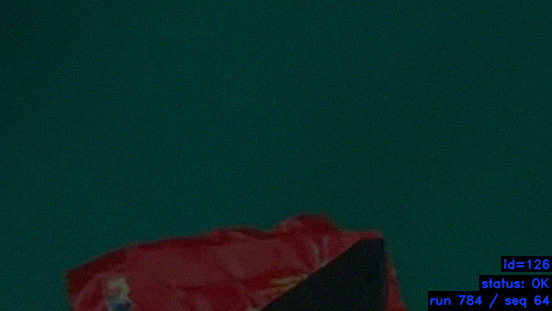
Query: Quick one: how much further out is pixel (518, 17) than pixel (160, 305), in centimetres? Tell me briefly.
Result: Looks like 14.8 cm.
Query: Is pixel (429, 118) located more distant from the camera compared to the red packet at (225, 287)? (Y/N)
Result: Y
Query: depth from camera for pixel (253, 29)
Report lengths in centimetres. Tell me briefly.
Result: Close to 28.3 cm.
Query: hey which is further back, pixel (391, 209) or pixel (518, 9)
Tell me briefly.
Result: That's pixel (518, 9).
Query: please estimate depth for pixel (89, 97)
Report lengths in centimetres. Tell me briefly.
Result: It's about 24.4 cm away.
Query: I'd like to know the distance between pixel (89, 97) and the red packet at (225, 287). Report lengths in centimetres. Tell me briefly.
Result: About 9.2 cm apart.
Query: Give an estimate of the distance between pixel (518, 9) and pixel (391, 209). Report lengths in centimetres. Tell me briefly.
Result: Roughly 16.6 cm in a straight line.
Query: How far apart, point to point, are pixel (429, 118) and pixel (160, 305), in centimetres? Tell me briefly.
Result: That's roughly 14.0 cm.
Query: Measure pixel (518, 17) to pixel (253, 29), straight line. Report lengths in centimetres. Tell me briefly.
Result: Around 14.7 cm, point to point.
